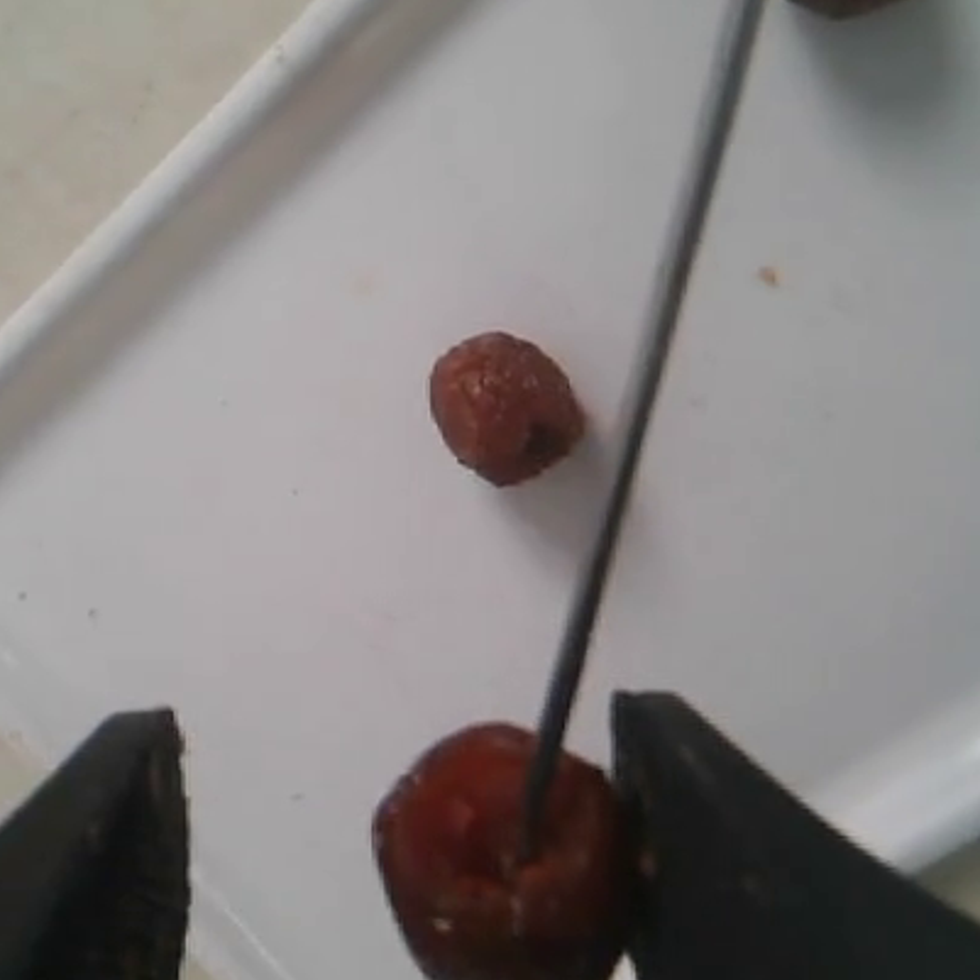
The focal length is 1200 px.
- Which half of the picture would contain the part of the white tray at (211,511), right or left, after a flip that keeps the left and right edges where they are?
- left
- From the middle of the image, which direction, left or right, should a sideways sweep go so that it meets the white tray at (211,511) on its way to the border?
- left
